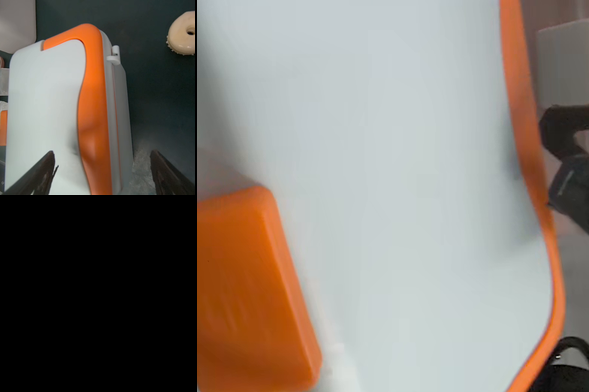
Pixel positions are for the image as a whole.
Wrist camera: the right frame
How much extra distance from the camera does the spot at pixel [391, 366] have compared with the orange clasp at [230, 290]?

about 0.030 m

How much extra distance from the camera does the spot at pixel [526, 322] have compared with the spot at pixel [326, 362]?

about 0.094 m

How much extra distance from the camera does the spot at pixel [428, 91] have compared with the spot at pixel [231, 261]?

about 0.050 m

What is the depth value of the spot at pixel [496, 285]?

about 0.200 m

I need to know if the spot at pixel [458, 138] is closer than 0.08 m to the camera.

no

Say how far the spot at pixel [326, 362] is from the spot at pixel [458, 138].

about 0.084 m

